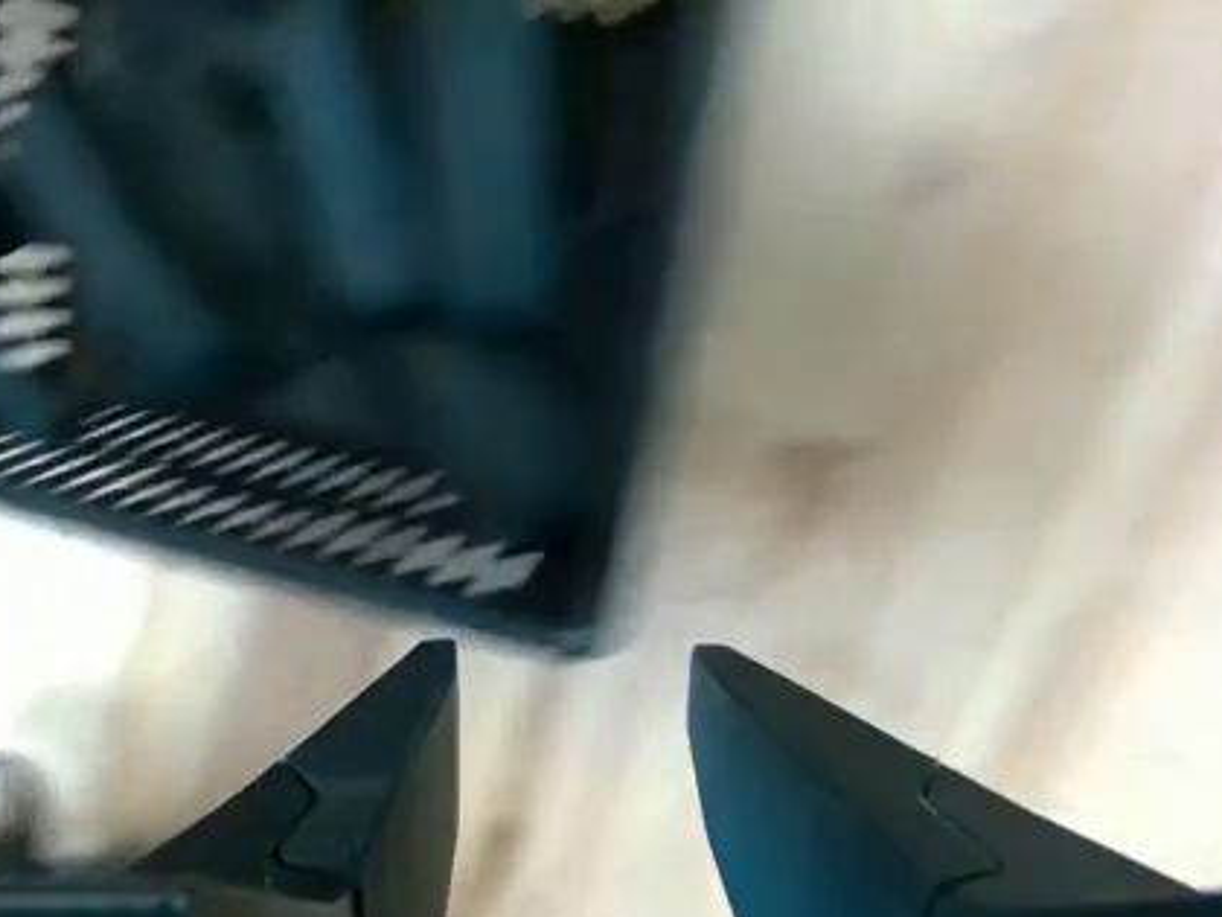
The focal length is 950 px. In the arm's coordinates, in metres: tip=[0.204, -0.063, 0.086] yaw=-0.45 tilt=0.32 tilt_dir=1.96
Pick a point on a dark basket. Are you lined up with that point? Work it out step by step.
Dark basket: at (330, 513)
Spot straight below the gripper: (602, 630)
Error right in the picture ≈ -0.054 m
Error up in the picture ≈ 0.013 m
Picture right, in the arm's axes = (cos(yaw), sin(yaw)) = (cos(-0.45), sin(-0.45)) = (0.900, -0.435)
Picture up, in the arm's axes = (-sin(yaw), cos(yaw)) = (0.435, 0.900)
Move = error right · picture right + error up · picture up = -0.054 · (0.900, -0.435) + 0.013 · (0.435, 0.900) = (-0.043, 0.035) m
Target = tip + move = (0.204, -0.063) + (-0.043, 0.035) = (0.161, -0.028) m
Length of the move = √((-0.043)² + 0.035²) = 0.055 m
Lined up (within 0.02 m)? 0.055 ≥ 0.02, so no
